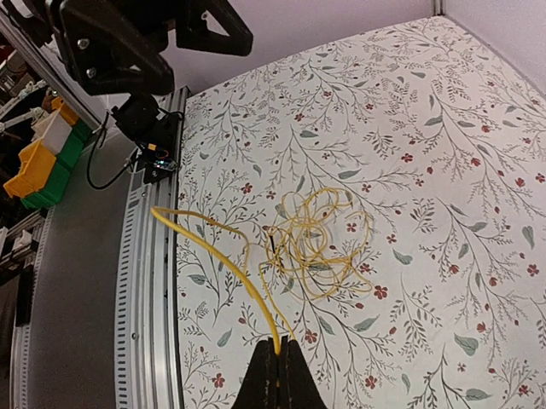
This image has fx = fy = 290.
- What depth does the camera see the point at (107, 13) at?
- 10.5 cm
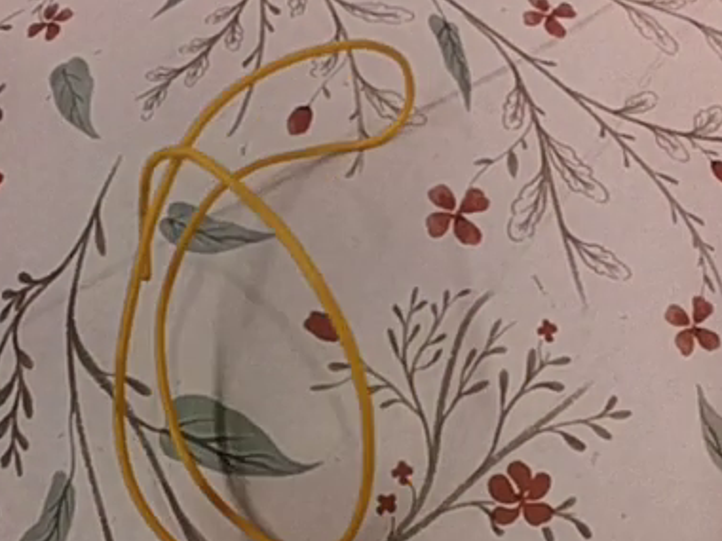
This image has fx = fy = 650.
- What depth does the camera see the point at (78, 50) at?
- 16.3 cm
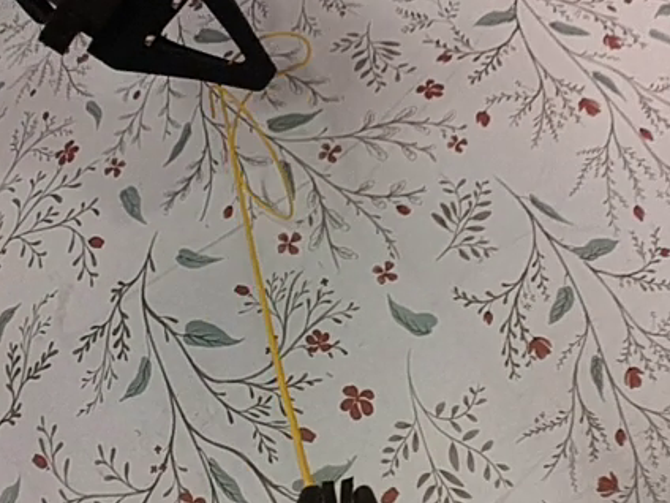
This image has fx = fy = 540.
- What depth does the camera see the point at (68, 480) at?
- 24.4 cm
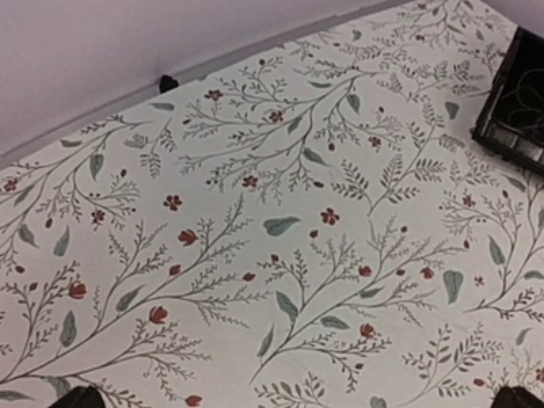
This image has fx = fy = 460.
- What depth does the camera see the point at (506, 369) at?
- 33.2 cm
